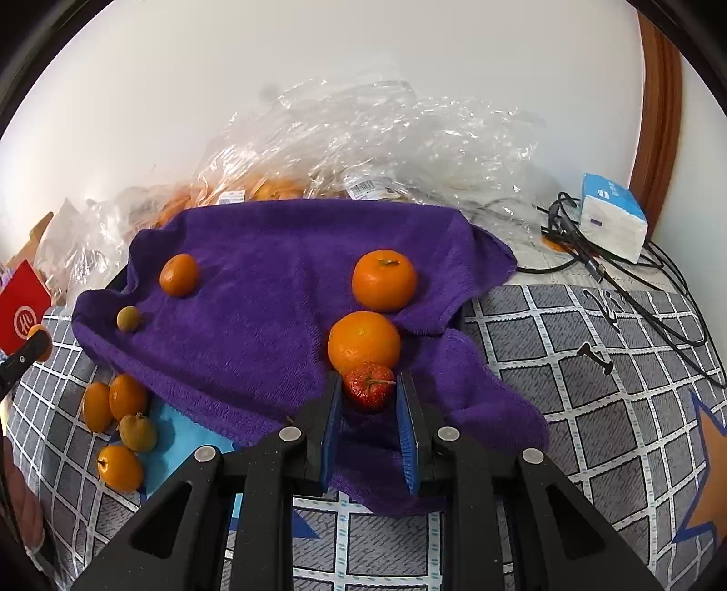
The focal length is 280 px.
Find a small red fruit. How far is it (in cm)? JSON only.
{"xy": [367, 385], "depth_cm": 10.8}
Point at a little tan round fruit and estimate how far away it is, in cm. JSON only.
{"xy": [128, 318], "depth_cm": 17.8}
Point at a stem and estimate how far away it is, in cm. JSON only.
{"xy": [388, 262], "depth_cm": 17.0}
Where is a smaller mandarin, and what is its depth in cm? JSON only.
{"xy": [178, 275], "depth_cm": 20.1}
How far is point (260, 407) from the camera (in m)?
0.143
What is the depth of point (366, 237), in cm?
24.3
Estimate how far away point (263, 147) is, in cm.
30.9
